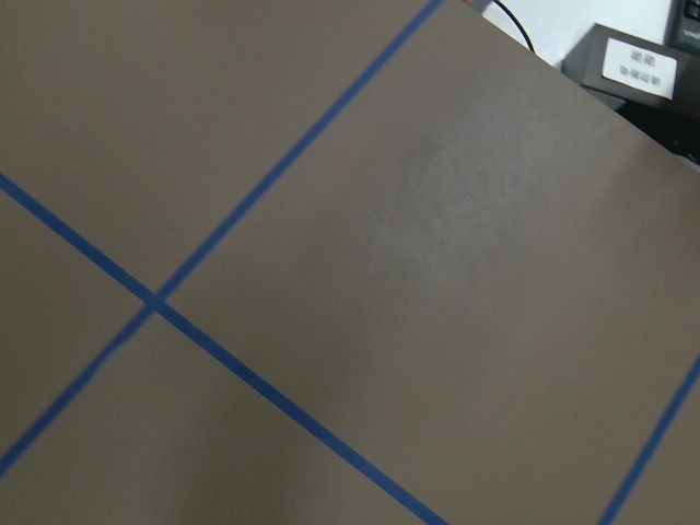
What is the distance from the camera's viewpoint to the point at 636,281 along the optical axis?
1.472 ft

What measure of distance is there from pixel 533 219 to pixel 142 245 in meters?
0.335

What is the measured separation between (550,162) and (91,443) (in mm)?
450

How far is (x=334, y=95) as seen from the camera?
1.493 ft

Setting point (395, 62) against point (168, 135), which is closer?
point (168, 135)

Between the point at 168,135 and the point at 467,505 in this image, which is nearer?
the point at 467,505

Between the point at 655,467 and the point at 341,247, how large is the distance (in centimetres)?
31.9

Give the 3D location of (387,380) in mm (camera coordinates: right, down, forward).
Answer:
(30, 97, 409)

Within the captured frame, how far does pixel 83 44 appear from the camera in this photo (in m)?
0.441

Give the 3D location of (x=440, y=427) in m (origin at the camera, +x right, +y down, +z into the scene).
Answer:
(0.072, 0.134, 0.406)

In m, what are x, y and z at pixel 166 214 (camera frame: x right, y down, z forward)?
(-0.152, -0.038, 0.418)

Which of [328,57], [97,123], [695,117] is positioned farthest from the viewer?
[695,117]

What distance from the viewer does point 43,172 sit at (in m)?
0.414

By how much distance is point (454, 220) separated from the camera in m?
0.443

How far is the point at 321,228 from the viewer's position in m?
0.429

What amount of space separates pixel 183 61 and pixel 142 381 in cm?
27.6

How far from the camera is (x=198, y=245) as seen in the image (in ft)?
1.363

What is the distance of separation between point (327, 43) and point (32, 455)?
41.6cm

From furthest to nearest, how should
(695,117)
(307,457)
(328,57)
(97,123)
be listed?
1. (695,117)
2. (328,57)
3. (97,123)
4. (307,457)

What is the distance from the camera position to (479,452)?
0.405 m

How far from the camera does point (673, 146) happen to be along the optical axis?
22.29 inches

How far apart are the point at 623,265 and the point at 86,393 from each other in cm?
46.1

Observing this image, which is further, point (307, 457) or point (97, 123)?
point (97, 123)
